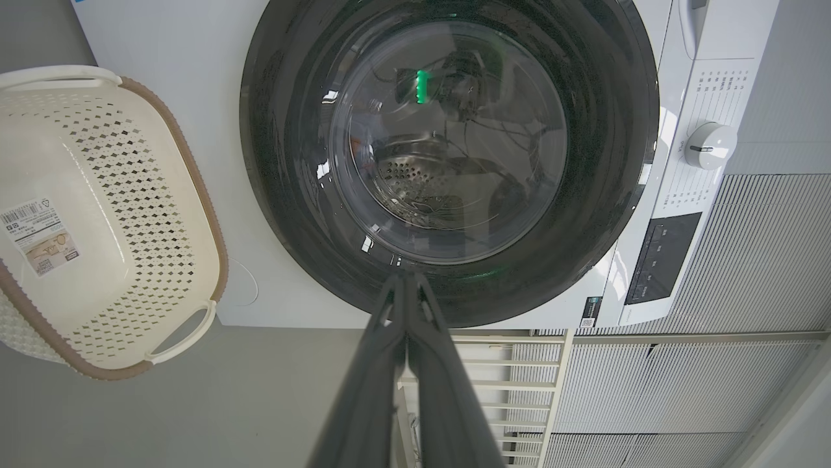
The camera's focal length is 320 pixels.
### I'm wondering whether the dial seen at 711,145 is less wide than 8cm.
Yes

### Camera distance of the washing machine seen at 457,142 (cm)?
About 40.3cm

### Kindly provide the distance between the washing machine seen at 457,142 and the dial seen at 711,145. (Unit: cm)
About 28.2cm

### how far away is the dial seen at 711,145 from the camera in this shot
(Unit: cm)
About 33.4cm

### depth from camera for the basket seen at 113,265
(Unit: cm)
About 40.5cm

